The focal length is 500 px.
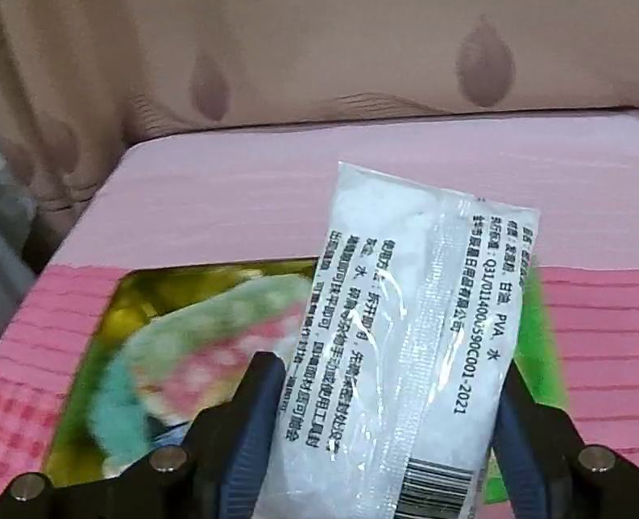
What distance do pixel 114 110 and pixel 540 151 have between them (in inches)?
20.00

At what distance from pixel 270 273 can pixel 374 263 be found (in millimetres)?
203

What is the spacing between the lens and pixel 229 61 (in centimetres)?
49.3

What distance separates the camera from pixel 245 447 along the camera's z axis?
0.089 meters

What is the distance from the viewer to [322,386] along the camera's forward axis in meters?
0.110

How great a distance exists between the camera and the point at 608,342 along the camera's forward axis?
0.261 meters

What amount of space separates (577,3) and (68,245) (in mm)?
552

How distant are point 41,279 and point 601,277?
1.627 feet

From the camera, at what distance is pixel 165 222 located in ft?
1.511

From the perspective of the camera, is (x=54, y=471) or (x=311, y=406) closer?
(x=311, y=406)

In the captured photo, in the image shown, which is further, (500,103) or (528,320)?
(500,103)

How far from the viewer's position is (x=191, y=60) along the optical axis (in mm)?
504

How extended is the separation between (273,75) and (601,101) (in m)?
0.335

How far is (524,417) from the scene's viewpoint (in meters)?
0.088

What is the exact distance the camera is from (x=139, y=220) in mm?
475

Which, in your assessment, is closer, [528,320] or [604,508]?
[604,508]

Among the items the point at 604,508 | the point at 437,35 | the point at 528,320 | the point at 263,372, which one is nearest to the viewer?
the point at 604,508

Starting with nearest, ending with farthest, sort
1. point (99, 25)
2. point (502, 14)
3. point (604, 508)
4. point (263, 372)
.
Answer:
point (604, 508)
point (263, 372)
point (502, 14)
point (99, 25)

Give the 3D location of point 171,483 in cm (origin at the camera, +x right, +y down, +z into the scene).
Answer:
(-2.6, 3.8, 7.5)

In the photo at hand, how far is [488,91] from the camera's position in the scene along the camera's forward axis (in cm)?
43.6

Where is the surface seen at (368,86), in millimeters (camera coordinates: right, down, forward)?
(47, -171, 469)

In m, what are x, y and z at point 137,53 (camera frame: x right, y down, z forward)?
(-0.218, -0.234, 0.515)
